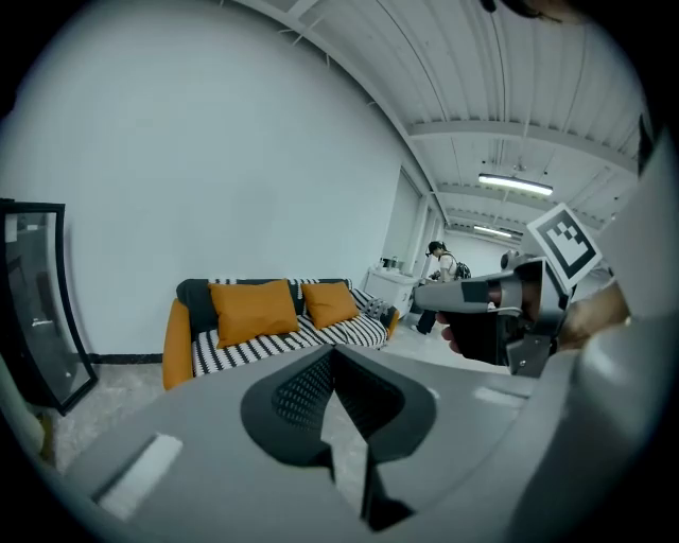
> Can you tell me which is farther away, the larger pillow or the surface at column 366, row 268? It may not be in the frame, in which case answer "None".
The surface at column 366, row 268
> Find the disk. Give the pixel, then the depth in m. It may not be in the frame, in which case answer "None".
None
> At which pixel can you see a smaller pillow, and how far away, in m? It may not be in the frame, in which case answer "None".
column 331, row 302, 1.3 m
